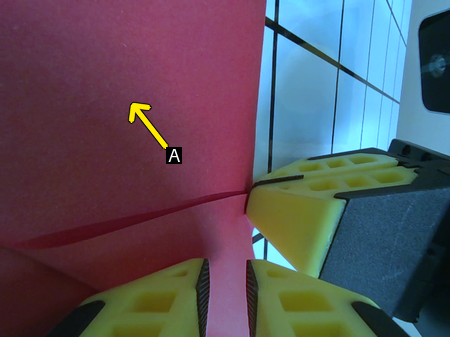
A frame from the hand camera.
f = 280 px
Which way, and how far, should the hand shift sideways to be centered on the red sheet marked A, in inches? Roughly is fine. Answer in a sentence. Centering the tool tip on the red sheet marked A calls for a sideways translation of 1 inch left.
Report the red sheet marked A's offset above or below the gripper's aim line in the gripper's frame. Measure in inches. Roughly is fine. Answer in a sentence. Aligning the fingers with the red sheet marked A, as seen in the wrist camera, takes a vertical move of 2 inches up.
